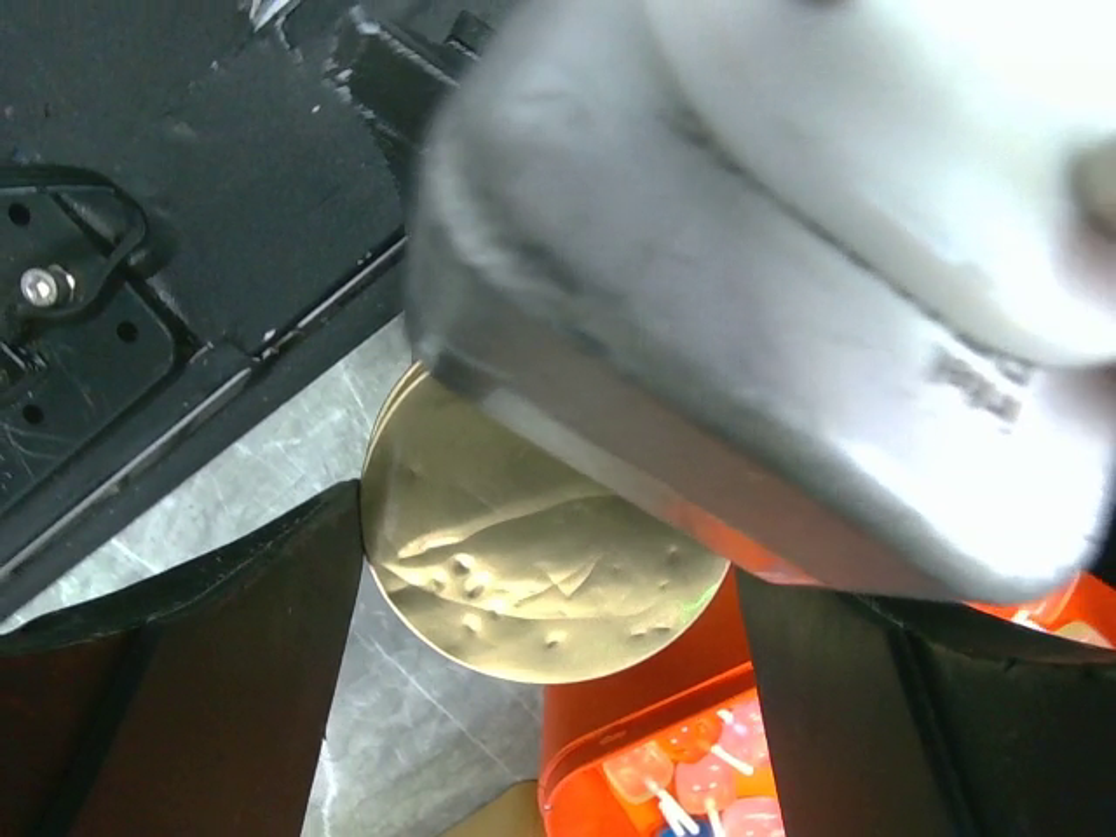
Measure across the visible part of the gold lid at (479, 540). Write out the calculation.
Real size ≈ 7.6 cm
Edge pixels: (365, 468), (655, 651)
Size in the image = √((655 - 365)² + (651 - 468)²) = 343 px
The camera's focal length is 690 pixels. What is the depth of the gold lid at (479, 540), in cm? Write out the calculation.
Depth = focal length × real size / size in the image = 690 × 7.6 / 343 = 15.3 cm
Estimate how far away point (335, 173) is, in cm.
18.9
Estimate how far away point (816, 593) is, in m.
0.097
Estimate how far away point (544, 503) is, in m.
0.144
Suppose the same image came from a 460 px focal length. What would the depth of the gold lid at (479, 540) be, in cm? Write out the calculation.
Depth = focal length × real size / size in the image = 460 × 7.6 / 343 = 10.2 cm
